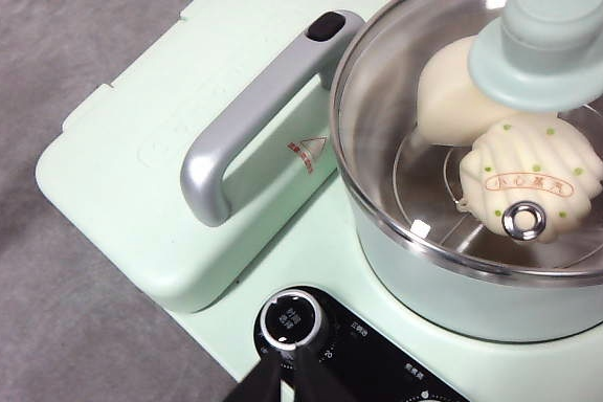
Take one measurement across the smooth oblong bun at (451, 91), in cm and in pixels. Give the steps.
Actual span ~ 4.5 cm
Edges: (432, 58), (478, 137)
Apparent span = sqrt((478 - 432)**2 + (137 - 58)**2) = 91 px
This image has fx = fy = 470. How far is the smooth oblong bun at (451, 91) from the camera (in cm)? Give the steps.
Depth = focal length * actual span / apparent span = 470 * 4.5 / 91 = 23.2 cm
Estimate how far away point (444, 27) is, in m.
0.227
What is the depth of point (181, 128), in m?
0.298
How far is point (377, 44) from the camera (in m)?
0.220
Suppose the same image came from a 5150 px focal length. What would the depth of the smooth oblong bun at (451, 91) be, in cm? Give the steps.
Depth = focal length * actual span / apparent span = 5150 * 4.5 / 91 = 254.7 cm
